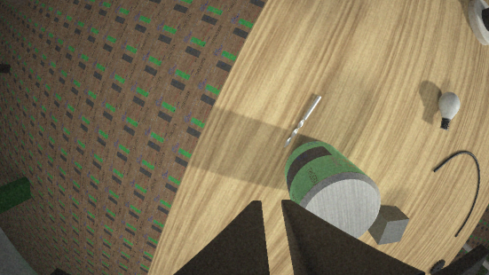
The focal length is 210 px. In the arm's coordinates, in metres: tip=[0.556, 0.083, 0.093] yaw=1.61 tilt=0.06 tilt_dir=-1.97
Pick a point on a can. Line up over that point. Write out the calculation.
Can: at (332, 187)
Going straight down, the gripper lands at: (267, 139)
Offset right in the picture ≈ 0.046 m
Offset up in the picture ≈ -0.012 m
Picture right, in the arm's axes = (cos(yaw), sin(yaw)) = (cos(1.61), sin(1.61)) = (-0.039, 0.999)
Picture up, in the arm's axes = (-sin(yaw), cos(yaw)) = (-0.999, -0.039)
Move = offset right * picture right + offset up * picture up = 0.046 * (-0.039, 0.999) + (-0.012) * (-0.999, -0.039) = (0.010, 0.046) m
New position = tip + move = (0.556, 0.083) + (0.010, 0.046) = (0.566, 0.129) m
Distance to move = sqrt(0.010^2 + 0.046^2) = 0.047 m
Lined up already (within 0.02 m)? 0.047 >= 0.02, so no
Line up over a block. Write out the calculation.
Block: at (389, 225)
Going straight down, the gripper lands at: (267, 139)
Offset right in the picture ≈ 0.165 m
Offset up in the picture ≈ -0.116 m
Picture right, in the arm's axes = (cos(yaw), sin(yaw)) = (cos(1.61), sin(1.61)) = (-0.039, 0.999)
Picture up, in the arm's axes = (-sin(yaw), cos(yaw)) = (-0.999, -0.039)
Move = offset right * picture right + offset up * picture up = 0.165 * (-0.039, 0.999) + (-0.116) * (-0.999, -0.039) = (0.109, 0.169) m
New position = tip + move = (0.556, 0.083) + (0.109, 0.169) = (0.665, 0.252) m
Distance to move = sqrt(0.109^2 + 0.169^2) = 0.201 m
Lined up already (within 0.02 m)? 0.201 >= 0.02, so no
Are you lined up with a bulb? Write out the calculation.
Bulb: at (448, 108)
Going straight down, the gripper lands at: (267, 139)
Offset right in the picture ≈ 0.255 m
Offset up in the picture ≈ 0.040 m
Picture right, in the arm's axes = (cos(yaw), sin(yaw)) = (cos(1.61), sin(1.61)) = (-0.039, 0.999)
Picture up, in the arm's axes = (-sin(yaw), cos(yaw)) = (-0.999, -0.039)
Move = offset right * picture right + offset up * picture up = 0.255 * (-0.039, 0.999) + 0.040 * (-0.999, -0.039) = (-0.050, 0.253) m
New position = tip + move = (0.556, 0.083) + (-0.050, 0.253) = (0.506, 0.336) m
Distance to move = sqrt((-0.050)^2 + 0.253^2) = 0.258 m
Lined up (within 0.02 m)? 0.258 >= 0.02, so no
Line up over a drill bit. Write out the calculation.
Drill bit: at (303, 118)
Going straight down, the gripper lands at: (267, 139)
Offset right in the picture ≈ 0.042 m
Offset up in the picture ≈ 0.026 m
Picture right, in the arm's axes = (cos(yaw), sin(yaw)) = (cos(1.61), sin(1.61)) = (-0.039, 0.999)
Picture up, in the arm's axes = (-sin(yaw), cos(yaw)) = (-0.999, -0.039)
Move = offset right * picture right + offset up * picture up = 0.042 * (-0.039, 0.999) + 0.026 * (-0.999, -0.039) = (-0.028, 0.041) m
New position = tip + move = (0.556, 0.083) + (-0.028, 0.041) = (0.528, 0.124) m
Distance to move = sqrt((-0.028)^2 + 0.041^2) = 0.050 m
Lined up already (within 0.02 m)? 0.050 >= 0.02, so no
